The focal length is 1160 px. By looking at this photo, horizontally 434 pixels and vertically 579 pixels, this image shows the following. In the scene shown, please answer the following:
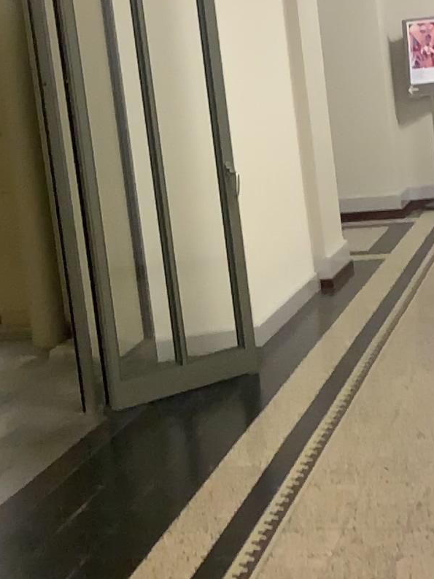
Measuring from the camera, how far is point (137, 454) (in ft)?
15.6

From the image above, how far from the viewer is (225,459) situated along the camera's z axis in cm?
458

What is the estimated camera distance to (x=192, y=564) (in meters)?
3.71

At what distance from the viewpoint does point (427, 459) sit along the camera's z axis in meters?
4.35

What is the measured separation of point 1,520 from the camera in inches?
158
